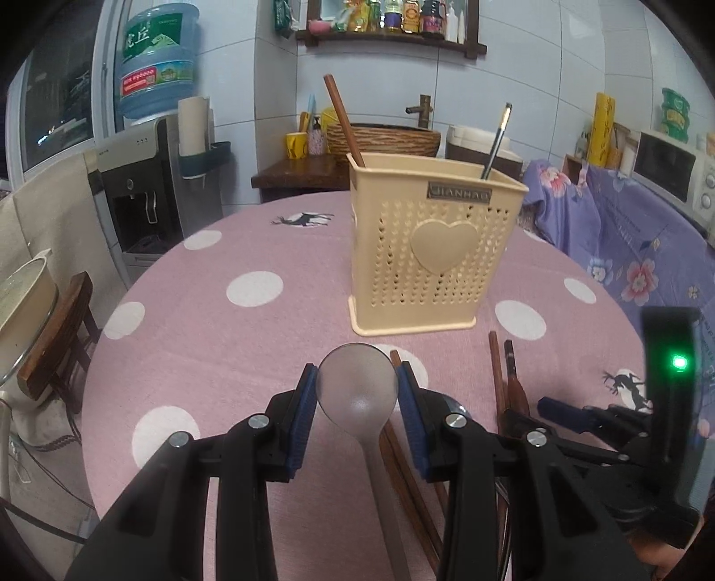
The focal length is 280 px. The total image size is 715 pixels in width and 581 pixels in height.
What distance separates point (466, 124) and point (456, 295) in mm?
1092

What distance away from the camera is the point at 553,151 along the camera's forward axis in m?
0.913

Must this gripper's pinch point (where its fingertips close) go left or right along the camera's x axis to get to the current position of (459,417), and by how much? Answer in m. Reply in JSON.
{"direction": "right", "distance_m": 0.033}

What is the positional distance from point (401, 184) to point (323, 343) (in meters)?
0.155

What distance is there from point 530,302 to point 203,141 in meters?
0.806

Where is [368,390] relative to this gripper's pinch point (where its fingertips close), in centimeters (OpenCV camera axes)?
(0.5, 0.2, -2.2)

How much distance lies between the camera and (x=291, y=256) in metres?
0.369

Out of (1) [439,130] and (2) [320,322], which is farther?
(1) [439,130]

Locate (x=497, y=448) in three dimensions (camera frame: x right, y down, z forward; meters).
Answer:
(0.042, 0.044, 0.066)

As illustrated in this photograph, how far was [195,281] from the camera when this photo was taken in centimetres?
31.6

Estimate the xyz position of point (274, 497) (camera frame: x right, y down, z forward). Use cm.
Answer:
(-5.5, 13.0, 14.1)

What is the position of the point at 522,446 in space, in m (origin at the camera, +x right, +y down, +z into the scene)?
(0.048, 0.042, 0.061)

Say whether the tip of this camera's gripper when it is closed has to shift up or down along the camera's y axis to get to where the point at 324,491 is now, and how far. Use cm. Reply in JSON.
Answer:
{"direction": "down", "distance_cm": 9.2}

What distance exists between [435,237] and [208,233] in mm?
401

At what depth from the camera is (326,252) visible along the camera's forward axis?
1.249ft

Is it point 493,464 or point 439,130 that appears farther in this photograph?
point 439,130

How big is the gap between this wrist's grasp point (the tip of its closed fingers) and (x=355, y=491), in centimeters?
9.3

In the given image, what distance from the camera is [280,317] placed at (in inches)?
10.82

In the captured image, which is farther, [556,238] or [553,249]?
[556,238]

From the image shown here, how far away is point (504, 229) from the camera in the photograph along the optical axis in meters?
0.199

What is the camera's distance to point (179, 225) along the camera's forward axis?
0.667 meters

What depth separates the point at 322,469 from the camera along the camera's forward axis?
0.160 meters

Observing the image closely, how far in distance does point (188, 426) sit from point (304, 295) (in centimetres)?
18.5

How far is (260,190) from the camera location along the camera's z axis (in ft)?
2.744

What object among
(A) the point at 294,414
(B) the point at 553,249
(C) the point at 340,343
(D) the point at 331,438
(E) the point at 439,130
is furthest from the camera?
(E) the point at 439,130

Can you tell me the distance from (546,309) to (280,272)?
1.159ft

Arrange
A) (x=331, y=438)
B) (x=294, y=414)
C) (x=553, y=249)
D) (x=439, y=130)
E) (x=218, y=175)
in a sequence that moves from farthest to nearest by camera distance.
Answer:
1. (x=439, y=130)
2. (x=218, y=175)
3. (x=553, y=249)
4. (x=331, y=438)
5. (x=294, y=414)
